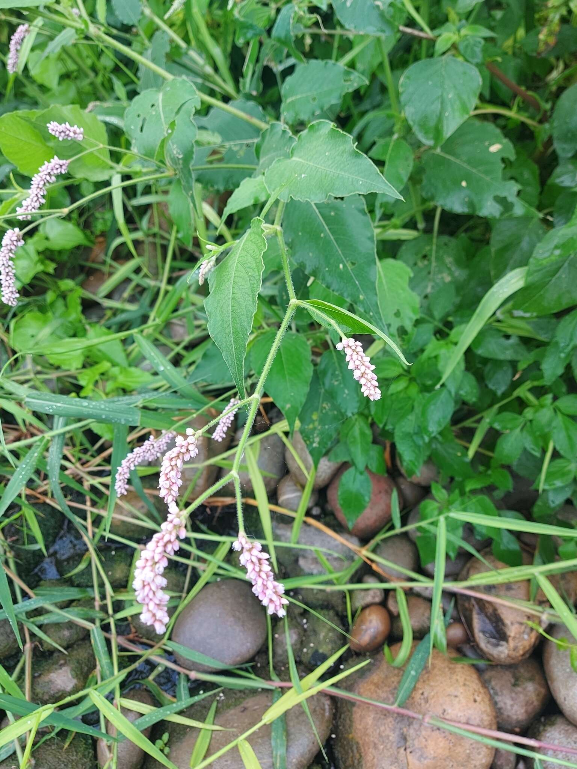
the brown stone at pixel (372, 509) distance to camera ... 0.49 metres.
the wet grass blade at pixel (485, 314) distance to camera ... 0.39 metres.
sensor-to-gray stone at pixel (221, 625) distance ... 0.45 metres.
estimated depth of the broad heart-shaped leaf at pixel (237, 299) ... 0.28 metres.
